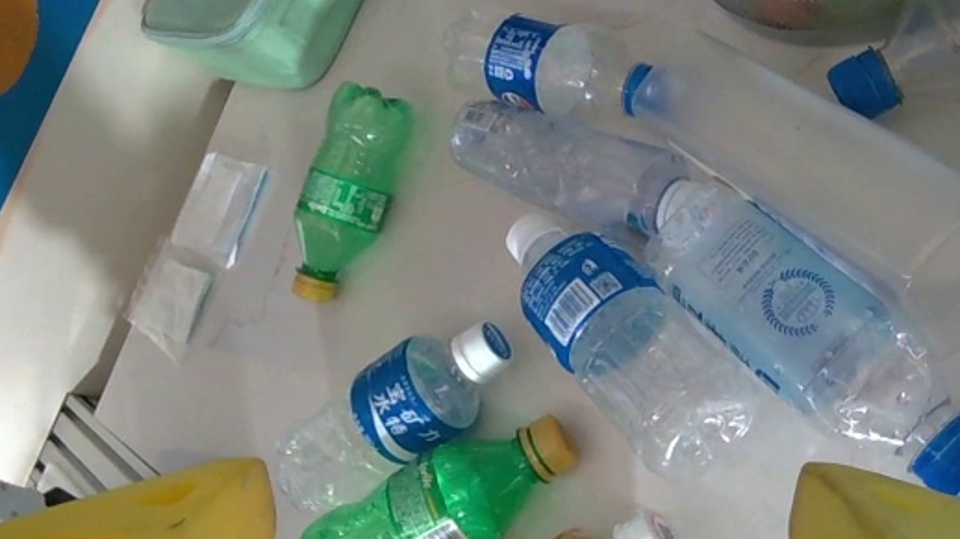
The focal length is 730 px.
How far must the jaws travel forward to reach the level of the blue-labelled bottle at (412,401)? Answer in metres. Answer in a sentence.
The approach depth from the fingertips to the blue-labelled bottle at (412,401) is about 0.242m.
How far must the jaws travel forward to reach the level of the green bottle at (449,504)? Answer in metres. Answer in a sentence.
The approach depth from the fingertips to the green bottle at (449,504) is about 0.196m.
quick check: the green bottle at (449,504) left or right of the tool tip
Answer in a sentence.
Aligning the TCP with the green bottle at (449,504) requires a shift to the left.
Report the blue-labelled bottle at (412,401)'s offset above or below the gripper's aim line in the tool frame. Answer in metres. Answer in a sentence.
The up/down move of the end effector in its own frame that lines it up with the blue-labelled bottle at (412,401) is 0.185m down.
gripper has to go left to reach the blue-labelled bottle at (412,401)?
yes
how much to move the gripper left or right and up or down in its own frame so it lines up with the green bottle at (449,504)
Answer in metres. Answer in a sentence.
To line the gripper up with the green bottle at (449,504) in its own frame, it should move 0.040m left and 0.213m down.
